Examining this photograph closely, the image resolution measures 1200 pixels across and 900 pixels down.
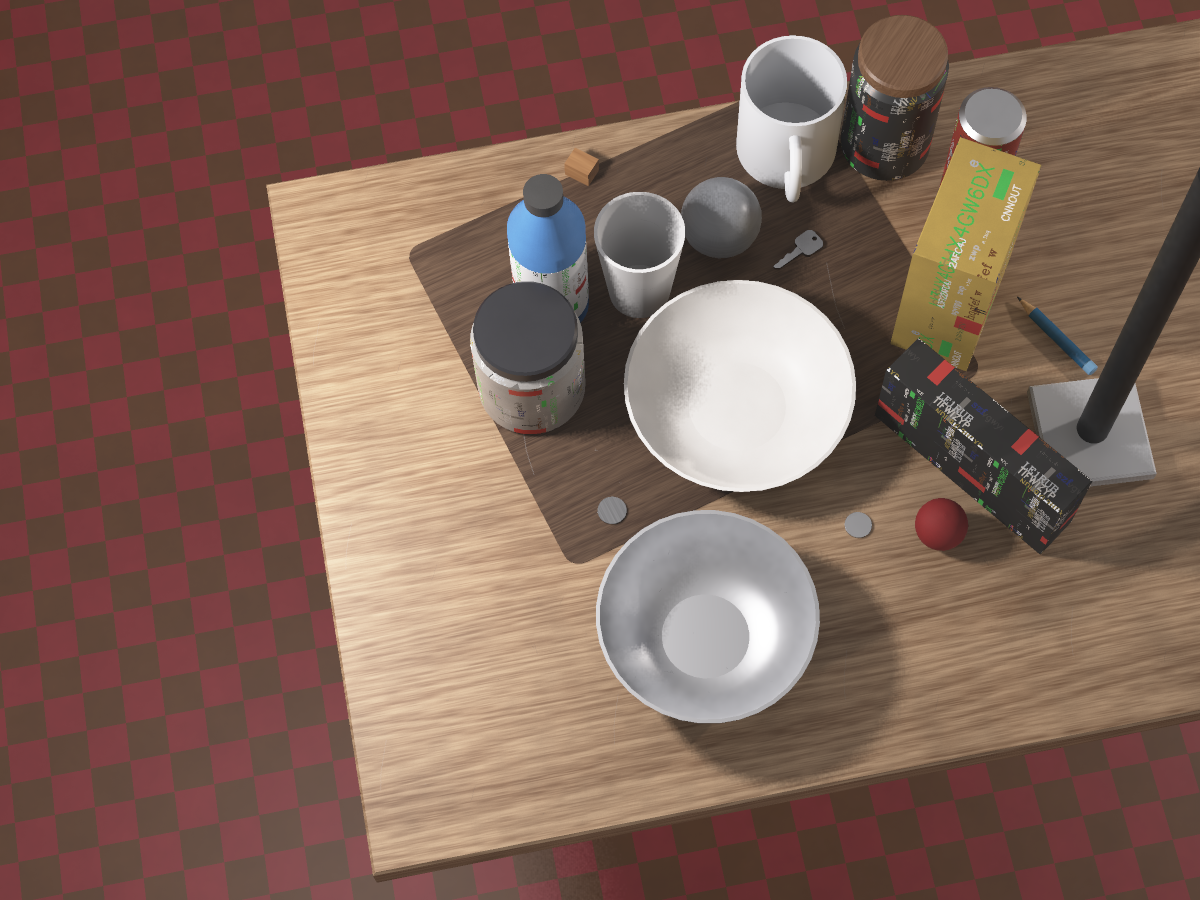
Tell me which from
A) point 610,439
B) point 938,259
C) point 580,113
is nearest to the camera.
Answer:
point 938,259

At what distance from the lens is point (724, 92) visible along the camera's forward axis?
2.730 metres

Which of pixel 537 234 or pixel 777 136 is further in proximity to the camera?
pixel 777 136

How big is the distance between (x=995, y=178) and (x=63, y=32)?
1.553 metres

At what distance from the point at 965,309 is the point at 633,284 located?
0.853 ft

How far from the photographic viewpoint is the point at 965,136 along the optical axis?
66.67 inches

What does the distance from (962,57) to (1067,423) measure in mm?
1136

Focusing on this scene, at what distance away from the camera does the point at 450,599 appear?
168.6 centimetres

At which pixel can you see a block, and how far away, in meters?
[581, 166], 1.810 meters

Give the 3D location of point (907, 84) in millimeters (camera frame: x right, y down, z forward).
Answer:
(241, -287, 1688)

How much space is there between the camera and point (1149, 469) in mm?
1701

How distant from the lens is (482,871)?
7.734ft

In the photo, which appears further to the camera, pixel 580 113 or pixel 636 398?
pixel 580 113

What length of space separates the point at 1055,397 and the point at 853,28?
1152mm

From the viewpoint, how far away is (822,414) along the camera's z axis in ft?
5.638

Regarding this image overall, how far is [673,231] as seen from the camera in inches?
67.60

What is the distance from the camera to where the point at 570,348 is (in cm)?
164.1

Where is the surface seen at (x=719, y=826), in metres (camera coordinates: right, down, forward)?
(0.132, 0.415, 2.372)
